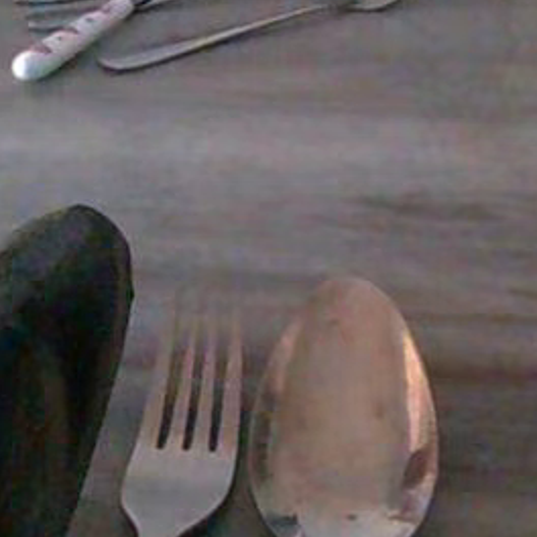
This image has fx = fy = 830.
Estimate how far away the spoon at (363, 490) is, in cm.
17.2
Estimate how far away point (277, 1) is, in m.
0.395
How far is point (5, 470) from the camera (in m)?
0.067
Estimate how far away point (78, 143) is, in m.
0.286
